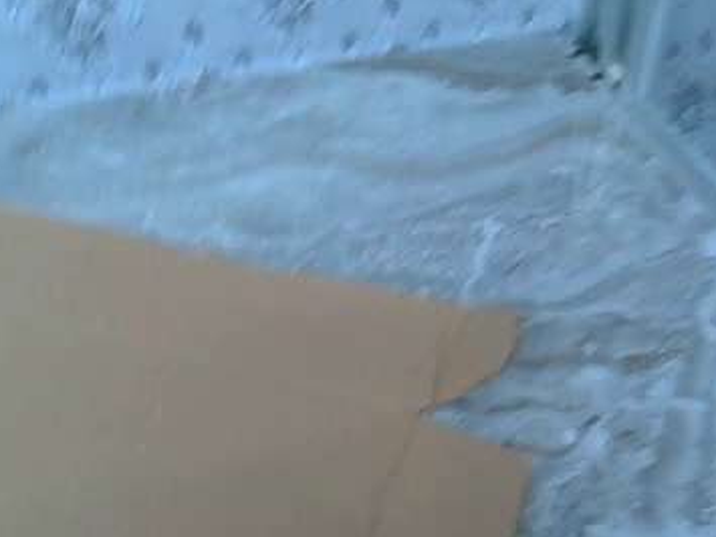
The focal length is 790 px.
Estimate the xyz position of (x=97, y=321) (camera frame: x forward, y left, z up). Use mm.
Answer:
(315, 102, -22)

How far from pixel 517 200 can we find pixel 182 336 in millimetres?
160

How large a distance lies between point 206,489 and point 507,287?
5.58 inches

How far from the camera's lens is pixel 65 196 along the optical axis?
0.38 metres

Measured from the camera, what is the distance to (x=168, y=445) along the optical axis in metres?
0.27

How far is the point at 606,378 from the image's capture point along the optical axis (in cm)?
27.9

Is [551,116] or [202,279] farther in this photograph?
[551,116]

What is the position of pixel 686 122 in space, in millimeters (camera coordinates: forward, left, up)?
(468, -196, 87)

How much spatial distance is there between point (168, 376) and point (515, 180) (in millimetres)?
183

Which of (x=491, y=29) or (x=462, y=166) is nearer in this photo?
(x=462, y=166)

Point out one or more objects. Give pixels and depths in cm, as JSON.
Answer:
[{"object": "cardboard", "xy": [122, 469], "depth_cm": 26.1}]

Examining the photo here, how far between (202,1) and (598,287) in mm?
276

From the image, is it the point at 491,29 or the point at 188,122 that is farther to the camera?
the point at 491,29

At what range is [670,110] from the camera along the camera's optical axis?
18.99 inches

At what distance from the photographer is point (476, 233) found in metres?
0.34

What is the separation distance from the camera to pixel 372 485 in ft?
0.82

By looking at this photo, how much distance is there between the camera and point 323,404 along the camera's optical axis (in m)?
0.28

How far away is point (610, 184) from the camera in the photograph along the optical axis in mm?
365
